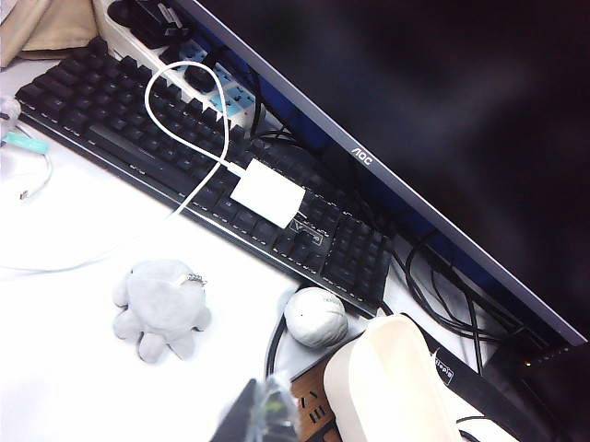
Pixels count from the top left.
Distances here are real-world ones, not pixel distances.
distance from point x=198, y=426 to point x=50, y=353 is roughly 5 in
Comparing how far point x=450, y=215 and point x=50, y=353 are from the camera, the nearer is point x=50, y=353.
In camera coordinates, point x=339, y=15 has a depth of 15 in.
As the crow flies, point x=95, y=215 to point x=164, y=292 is 5 in.
